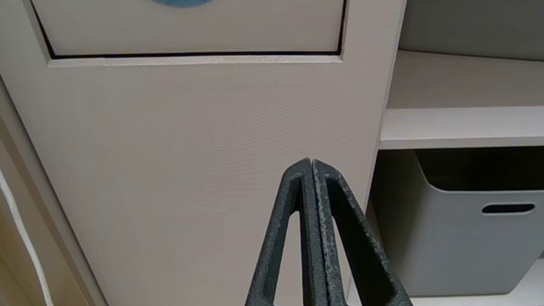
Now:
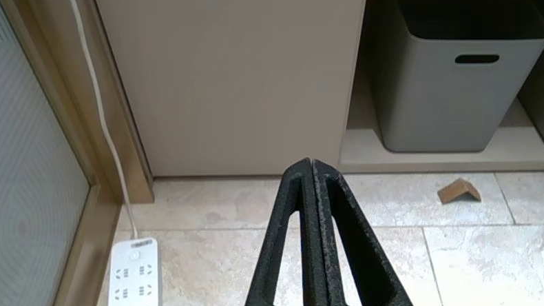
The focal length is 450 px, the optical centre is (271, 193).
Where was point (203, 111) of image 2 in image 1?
[180, 270]
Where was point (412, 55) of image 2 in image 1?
[431, 206]
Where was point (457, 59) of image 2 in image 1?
[484, 209]
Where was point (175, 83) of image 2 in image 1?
[145, 244]
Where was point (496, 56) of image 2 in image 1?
[530, 206]
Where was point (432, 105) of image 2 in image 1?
[453, 252]
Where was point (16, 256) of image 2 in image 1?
out of view
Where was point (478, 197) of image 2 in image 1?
out of view
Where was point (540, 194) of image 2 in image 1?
out of view
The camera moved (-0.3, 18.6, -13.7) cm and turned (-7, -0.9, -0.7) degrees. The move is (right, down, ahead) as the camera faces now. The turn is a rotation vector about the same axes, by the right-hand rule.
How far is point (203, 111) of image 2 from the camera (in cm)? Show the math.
Same point in image 1: (180, 270)
Lens distortion: small
Corrected for the turn = (180, 270) rotated by (7, 0.9, 0.7) degrees = (188, 213)
Disparity in y = 213 − 111 = 102 px
Pixels from centre = 213 − 193 = 20 px
Depth = (focal length × move down − pixels from centre × move ahead) / disparity = (450 × 18.6 − 20 × (-13.7)) / 102 = (8370 − (-274)) / 102 = 8644 / 102 = 84.7 cm
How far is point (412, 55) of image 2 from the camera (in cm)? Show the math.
Same point in image 1: (431, 206)
Lens distortion: small
Corrected for the turn = (431, 206) rotated by (7, 0.9, 0.7) degrees = (440, 153)
Disparity in y = 153 − 55 = 98 px
Pixels from centre = 153 − 193 = -40 px
Depth = (focal length × move down − pixels from centre × move ahead) / disparity = (450 × 18.6 − (-40) × (-13.7)) / 98 = (8370 − 548) / 98 = 7822 / 98 = 79.8 cm
